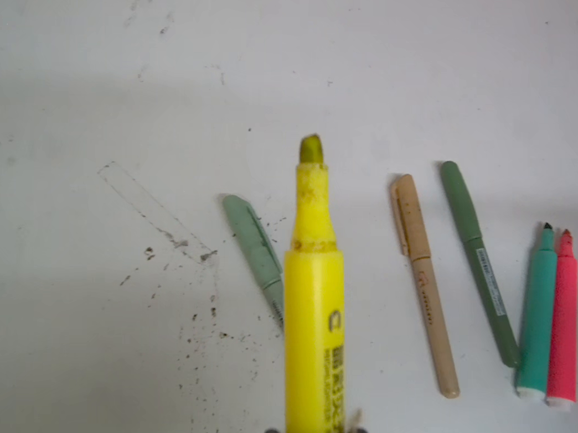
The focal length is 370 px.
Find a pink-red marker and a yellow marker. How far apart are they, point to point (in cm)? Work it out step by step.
Pink-red marker: at (562, 342), depth: about 23.8 cm
Yellow marker: at (315, 259), depth: about 7.5 cm
Offset across the image: about 16.9 cm
Depth offset = 23.8 - 7.5 = 16.3 cm
Total distance = sqrt(offset across the image^2 + depth offset^2) = sqrt(16.9^2 + 16.3^2) = 23.5 cm
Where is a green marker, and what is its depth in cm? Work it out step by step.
Location: (533, 372)
Opposite edges: (530, 397), (547, 223)
Size in pixels = sqrt((547 - 530)^2 + (397 - 223)^2) = 175 px
Actual size: about 11.7 cm
Distance from the camera = focal length * actual size / size in pixels = 370 * 11.7 / 175 = 24.7 cm
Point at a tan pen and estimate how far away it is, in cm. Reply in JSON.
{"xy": [403, 190], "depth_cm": 25.3}
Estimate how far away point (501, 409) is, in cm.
22.4
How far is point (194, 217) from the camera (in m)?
0.226
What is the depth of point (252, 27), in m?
0.289
